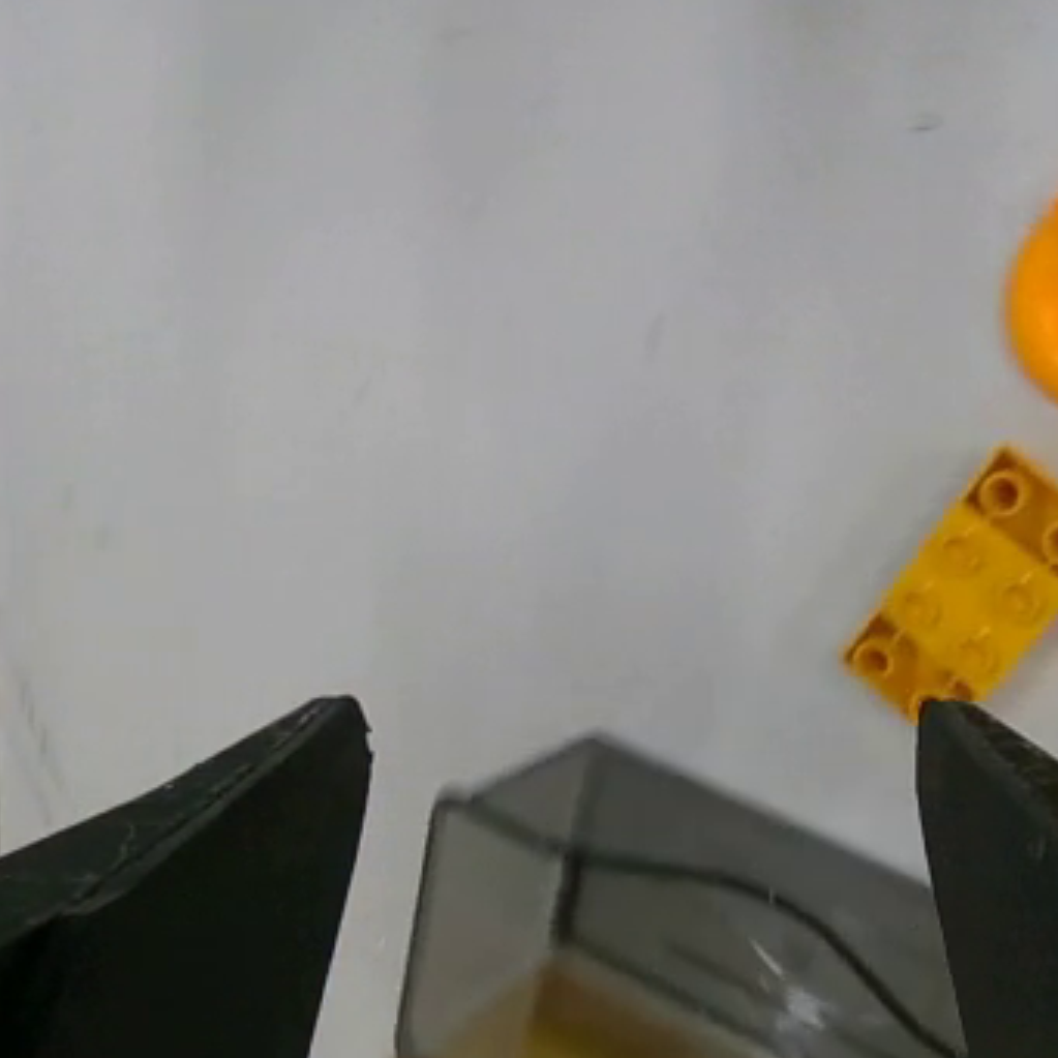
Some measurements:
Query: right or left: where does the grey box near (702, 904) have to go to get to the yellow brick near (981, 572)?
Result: right
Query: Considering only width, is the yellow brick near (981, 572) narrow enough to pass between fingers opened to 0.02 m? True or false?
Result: false
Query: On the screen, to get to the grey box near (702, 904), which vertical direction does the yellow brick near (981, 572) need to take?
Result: down
